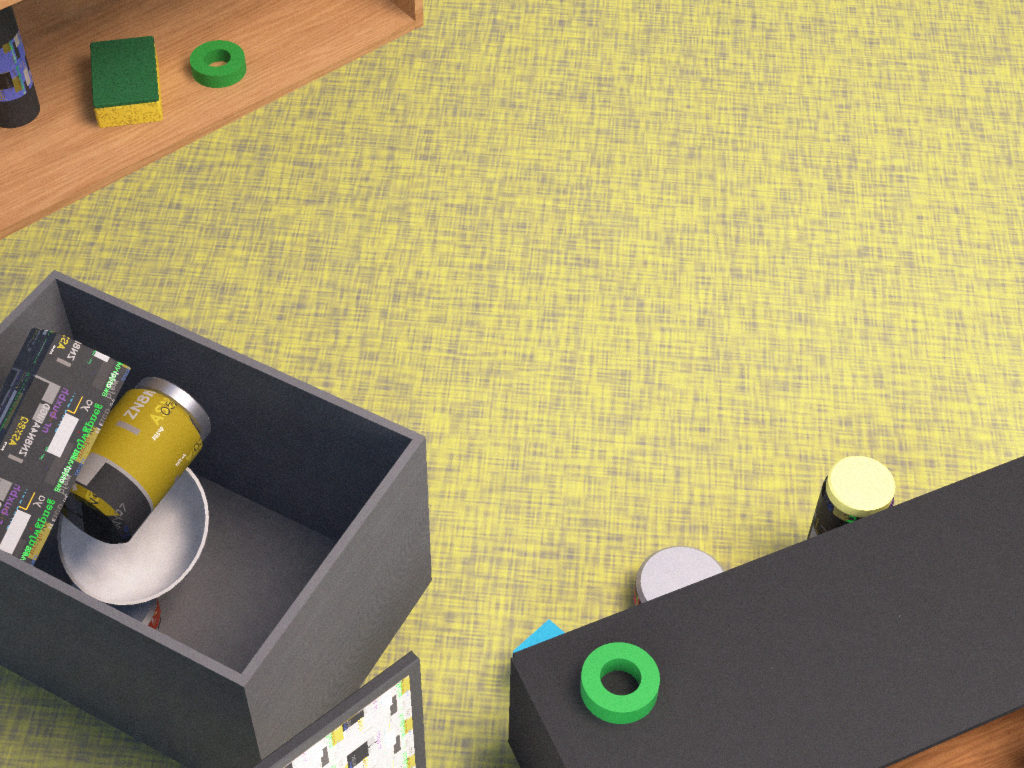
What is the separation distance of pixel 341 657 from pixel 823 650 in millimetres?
393

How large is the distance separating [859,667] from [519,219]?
703 millimetres

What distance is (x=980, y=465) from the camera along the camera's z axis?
1565 millimetres

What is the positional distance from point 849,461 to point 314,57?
880 millimetres

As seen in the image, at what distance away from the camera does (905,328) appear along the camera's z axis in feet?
5.499

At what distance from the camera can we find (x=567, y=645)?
1.266 meters

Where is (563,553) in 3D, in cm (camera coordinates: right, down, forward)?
(4.8, 15.8, 149.3)

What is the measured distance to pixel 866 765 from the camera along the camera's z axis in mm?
1206

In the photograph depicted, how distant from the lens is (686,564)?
4.744 ft

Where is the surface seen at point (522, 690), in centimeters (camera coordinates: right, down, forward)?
(0.8, 24.1, 125.5)

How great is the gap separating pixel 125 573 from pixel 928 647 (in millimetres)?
695

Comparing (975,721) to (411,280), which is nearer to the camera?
(975,721)

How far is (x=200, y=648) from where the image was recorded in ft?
4.660

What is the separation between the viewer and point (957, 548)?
1330mm

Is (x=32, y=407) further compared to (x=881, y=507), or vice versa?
(x=881, y=507)

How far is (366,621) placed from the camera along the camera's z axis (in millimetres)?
1348

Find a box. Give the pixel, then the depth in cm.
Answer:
(48,432), 125.3 cm

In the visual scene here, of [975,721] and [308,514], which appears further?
[308,514]
